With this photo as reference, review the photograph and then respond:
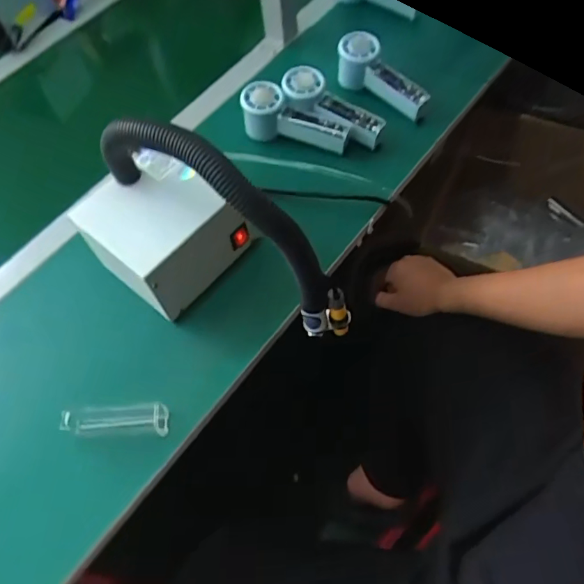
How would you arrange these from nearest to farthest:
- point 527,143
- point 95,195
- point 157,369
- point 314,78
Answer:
point 95,195, point 157,369, point 314,78, point 527,143

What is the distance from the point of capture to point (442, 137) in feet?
2.400

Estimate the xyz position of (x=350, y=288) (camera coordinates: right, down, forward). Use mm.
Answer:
(97, -5, 832)

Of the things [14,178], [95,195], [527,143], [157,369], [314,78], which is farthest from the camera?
[14,178]

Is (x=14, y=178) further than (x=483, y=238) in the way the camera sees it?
Yes

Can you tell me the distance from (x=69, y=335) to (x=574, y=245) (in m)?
1.002

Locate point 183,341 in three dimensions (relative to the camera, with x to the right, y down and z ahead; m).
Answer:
(-0.129, 0.058, 0.603)

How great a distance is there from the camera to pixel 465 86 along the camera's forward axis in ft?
2.372

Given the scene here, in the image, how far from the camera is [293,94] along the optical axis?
0.688m

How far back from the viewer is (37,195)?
1.286 m

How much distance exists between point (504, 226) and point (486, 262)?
1.281ft

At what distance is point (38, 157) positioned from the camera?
44.96 inches

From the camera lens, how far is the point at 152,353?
1.964 feet

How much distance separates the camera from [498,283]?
67.0 cm

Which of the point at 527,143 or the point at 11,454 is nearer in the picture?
the point at 11,454

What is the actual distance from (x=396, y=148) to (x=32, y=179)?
0.929 meters

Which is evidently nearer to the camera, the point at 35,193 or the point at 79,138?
the point at 79,138

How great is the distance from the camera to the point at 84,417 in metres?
0.521

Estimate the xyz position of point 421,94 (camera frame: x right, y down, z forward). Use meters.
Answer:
(0.179, -0.274, 0.704)

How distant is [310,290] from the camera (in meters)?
0.525

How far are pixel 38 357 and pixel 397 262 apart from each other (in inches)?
19.61

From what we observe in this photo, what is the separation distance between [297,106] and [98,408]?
464 millimetres

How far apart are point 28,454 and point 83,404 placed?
0.074m
